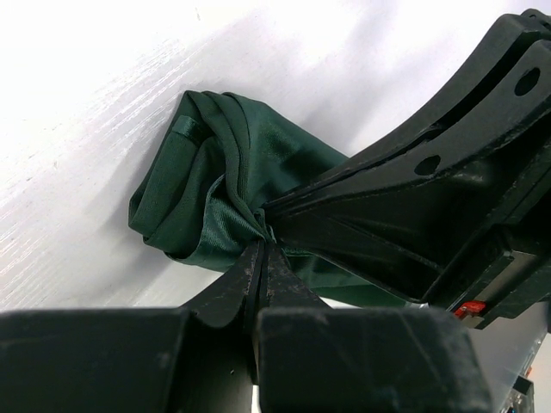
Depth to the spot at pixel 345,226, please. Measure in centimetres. Estimated at 13.9 centimetres.
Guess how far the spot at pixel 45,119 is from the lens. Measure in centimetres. About 12.3 centimetres.
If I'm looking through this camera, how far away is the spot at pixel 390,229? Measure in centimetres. The spot at pixel 390,229 sits about 13.6 centimetres away.
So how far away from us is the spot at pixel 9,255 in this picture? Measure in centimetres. I'd estimate 12.6 centimetres.
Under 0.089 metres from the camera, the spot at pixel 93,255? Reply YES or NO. NO.
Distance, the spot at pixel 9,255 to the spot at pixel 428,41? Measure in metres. approx 0.292 metres
